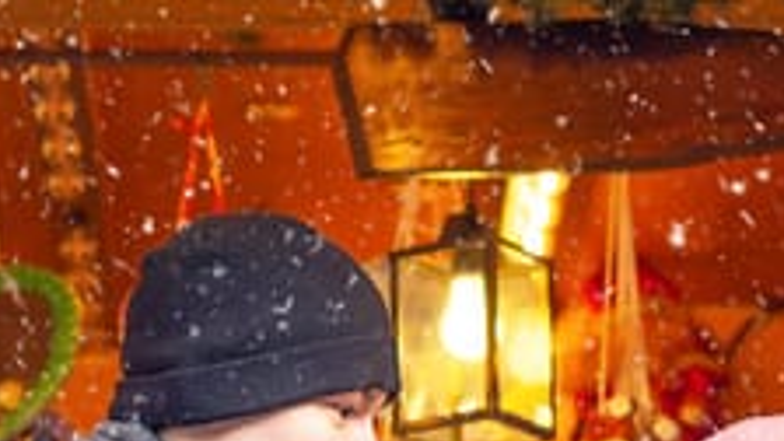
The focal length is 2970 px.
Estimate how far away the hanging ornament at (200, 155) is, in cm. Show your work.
Edges: (200, 100), (200, 216)
Physical size ≈ 26.9 cm
Apparent size = 216 - 100 = 116 px
Distance = focal length × physical size / apparent size = 2970 × 26.9 / 116 = 688.7 cm
